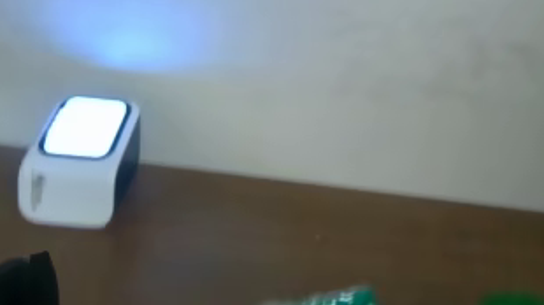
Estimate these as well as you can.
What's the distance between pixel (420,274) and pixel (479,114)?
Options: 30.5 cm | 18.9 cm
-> 18.9 cm
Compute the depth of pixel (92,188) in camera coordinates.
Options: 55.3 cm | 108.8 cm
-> 55.3 cm
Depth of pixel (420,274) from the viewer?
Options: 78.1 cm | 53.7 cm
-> 53.7 cm
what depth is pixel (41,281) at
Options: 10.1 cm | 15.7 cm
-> 10.1 cm
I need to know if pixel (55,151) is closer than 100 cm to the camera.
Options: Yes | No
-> Yes
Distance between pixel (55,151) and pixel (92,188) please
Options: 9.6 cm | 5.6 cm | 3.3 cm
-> 5.6 cm
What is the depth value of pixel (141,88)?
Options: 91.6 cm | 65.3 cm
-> 65.3 cm
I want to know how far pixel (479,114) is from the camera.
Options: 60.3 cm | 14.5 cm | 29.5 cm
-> 60.3 cm
